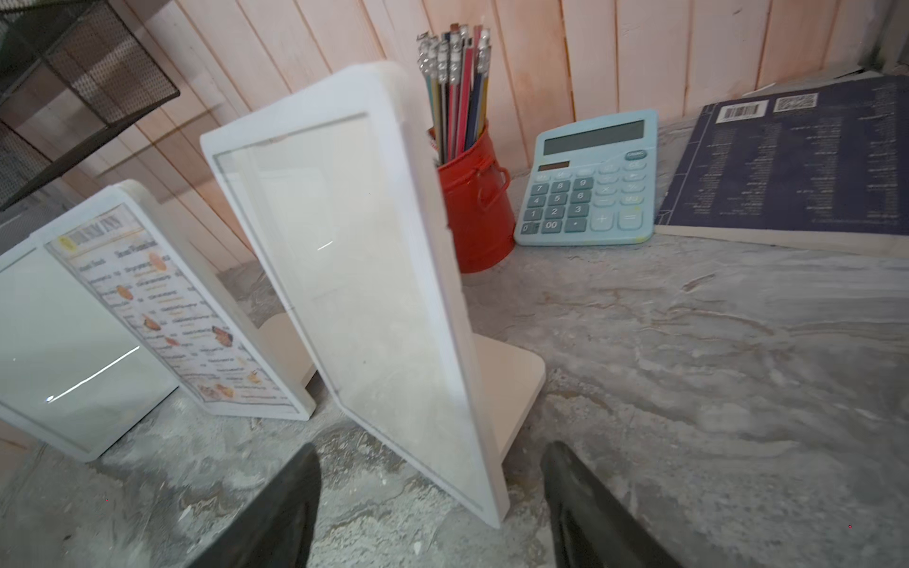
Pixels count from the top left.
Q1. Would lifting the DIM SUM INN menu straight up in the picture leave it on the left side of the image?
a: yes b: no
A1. a

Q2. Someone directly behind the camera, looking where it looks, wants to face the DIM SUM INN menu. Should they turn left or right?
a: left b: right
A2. a

